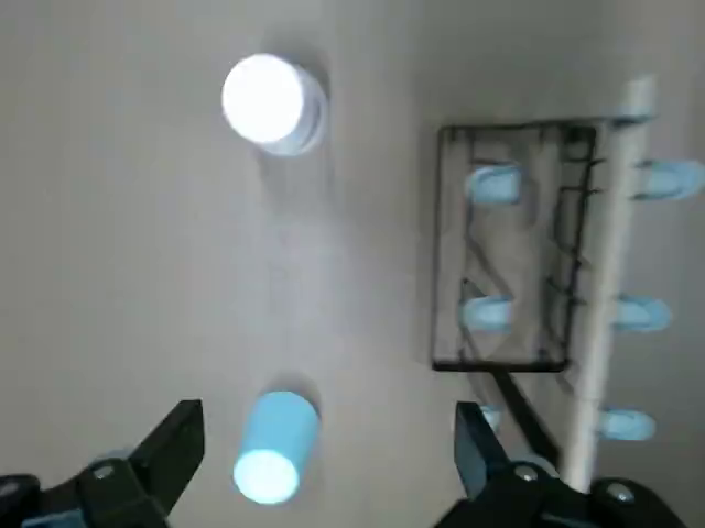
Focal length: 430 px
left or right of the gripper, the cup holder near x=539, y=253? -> Confirmed: right.
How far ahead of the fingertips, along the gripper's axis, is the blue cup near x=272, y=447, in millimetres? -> 195 millimetres in the pointing direction.
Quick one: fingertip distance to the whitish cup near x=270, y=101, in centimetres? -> That's about 22 centimetres.
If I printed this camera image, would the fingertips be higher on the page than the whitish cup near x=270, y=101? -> No.
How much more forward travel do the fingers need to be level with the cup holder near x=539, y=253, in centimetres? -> About 25 centimetres along the axis.
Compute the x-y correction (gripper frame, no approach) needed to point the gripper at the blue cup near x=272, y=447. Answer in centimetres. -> The in-plane displacement from the gripper axis to the blue cup near x=272, y=447 amounts to 7 centimetres to the left and 13 centimetres down.
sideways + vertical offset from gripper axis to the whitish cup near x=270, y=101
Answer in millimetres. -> It's 52 millimetres to the left and 148 millimetres up in the gripper's frame.
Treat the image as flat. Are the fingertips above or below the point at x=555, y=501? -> The fingertips appear above the point at x=555, y=501 in the image.
